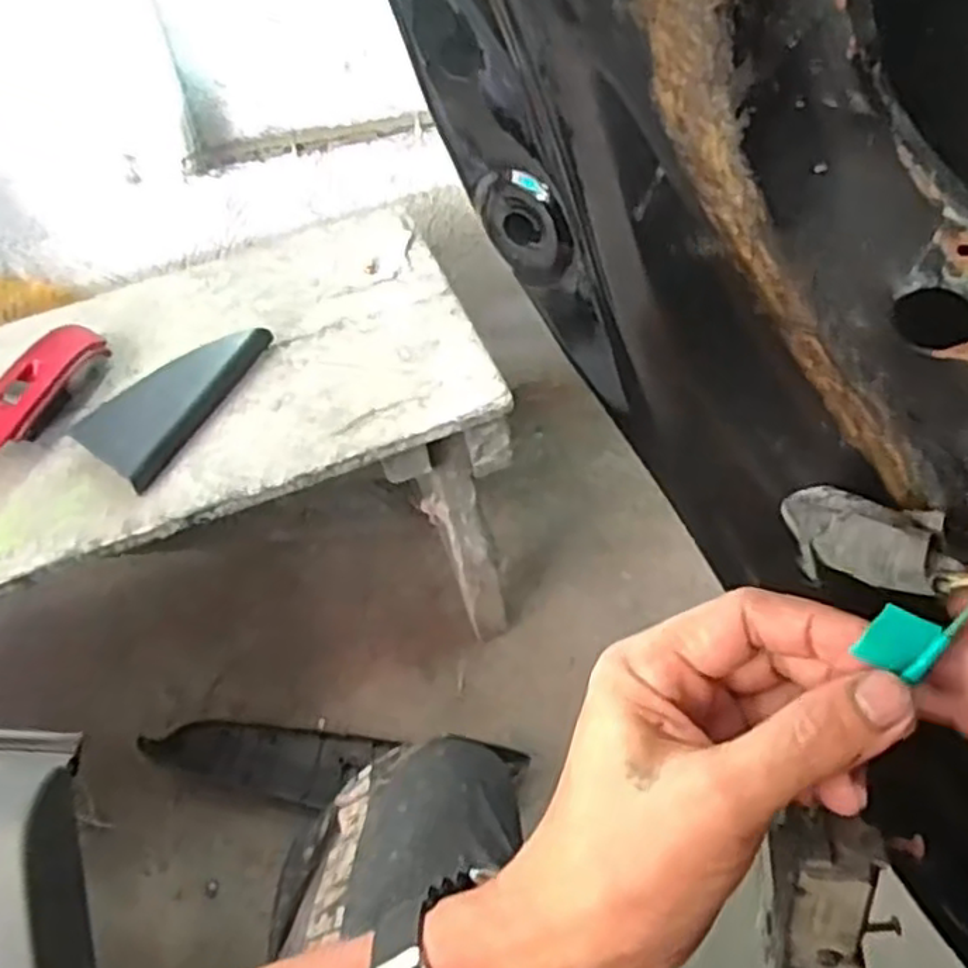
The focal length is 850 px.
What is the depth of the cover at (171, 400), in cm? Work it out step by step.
Endpoints: (269, 331), (133, 489)
True size ≈ 18.2 cm
Apparent size = √((269 - 133)² + (489 - 331)²) = 208 px
Depth = focal length · true size / apparent size = 850 · 18.2 / 208 = 74.4 cm
